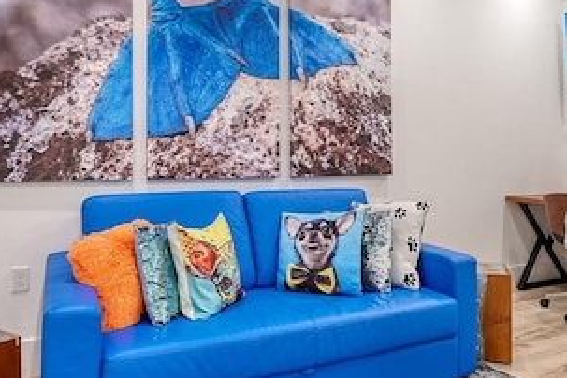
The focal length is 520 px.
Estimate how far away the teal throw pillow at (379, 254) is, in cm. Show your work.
Endpoints: (378, 205), (376, 292)
Real size ≈ 41.5 cm
Size in pixels = √((378 - 376)² + (292 - 205)²) = 87 px
Depth = focal length × real size / size in pixels = 520 × 41.5 / 87 = 248.0 cm
